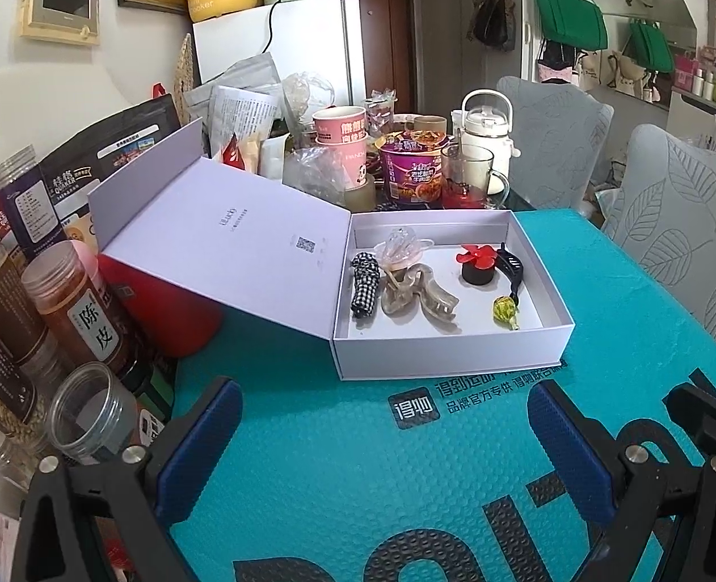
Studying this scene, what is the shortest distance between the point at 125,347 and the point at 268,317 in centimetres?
14.9

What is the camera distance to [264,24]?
0.762 meters

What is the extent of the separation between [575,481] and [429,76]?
3.905m

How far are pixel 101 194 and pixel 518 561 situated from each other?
429 millimetres

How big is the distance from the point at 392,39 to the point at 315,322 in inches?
157.57

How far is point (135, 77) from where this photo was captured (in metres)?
0.550

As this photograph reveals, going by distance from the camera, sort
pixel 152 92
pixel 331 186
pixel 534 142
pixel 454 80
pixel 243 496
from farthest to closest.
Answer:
pixel 454 80 > pixel 534 142 > pixel 152 92 > pixel 331 186 > pixel 243 496

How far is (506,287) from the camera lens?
0.397 metres

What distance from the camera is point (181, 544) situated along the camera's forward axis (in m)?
0.203

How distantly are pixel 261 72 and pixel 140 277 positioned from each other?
45.7 centimetres

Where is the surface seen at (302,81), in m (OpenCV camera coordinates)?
(-0.133, -0.467, 0.675)

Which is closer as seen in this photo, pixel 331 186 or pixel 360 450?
pixel 360 450

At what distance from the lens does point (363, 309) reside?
0.370 meters

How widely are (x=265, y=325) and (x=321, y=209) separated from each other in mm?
158

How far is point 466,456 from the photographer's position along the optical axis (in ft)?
0.827

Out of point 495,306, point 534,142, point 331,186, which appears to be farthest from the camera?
point 534,142

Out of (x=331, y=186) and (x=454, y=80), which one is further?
(x=454, y=80)

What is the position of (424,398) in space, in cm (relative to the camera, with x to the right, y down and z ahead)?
(5.9, 9.8, 30.1)

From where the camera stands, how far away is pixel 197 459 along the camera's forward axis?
8.0cm

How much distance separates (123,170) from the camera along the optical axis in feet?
0.810

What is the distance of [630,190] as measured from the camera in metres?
0.471

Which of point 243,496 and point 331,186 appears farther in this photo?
point 331,186

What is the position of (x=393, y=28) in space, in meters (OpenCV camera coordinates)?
(0.341, -2.899, 3.029)
